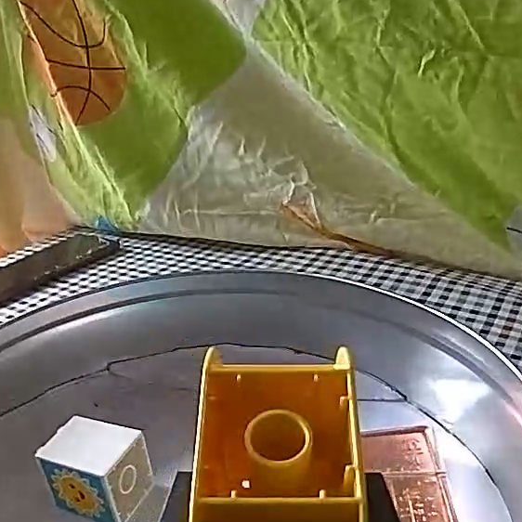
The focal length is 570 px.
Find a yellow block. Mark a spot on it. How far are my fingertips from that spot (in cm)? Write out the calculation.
Where the fingertips would meet: pixel (279, 499), depth ~ 12.9 cm
Yellow block: pixel (280, 479), depth ~ 10.3 cm
Forward = object depth - fingertip depth = 10.3 - 12.9 = -2.6 cm
Right of the fingertips ~ 0.0 cm
Down from the fingertips ~ -1.1 cm
Distance = sqrt(forward**2 + right**2 + down**2) = sqrt((-2.6)**2 + 0.0**2 + (-1.1)**2) = 2.8 cm
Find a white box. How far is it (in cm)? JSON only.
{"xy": [94, 466], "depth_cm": 21.6}
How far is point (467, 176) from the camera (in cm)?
40.8
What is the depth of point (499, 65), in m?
0.34
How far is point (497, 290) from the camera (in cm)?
42.2
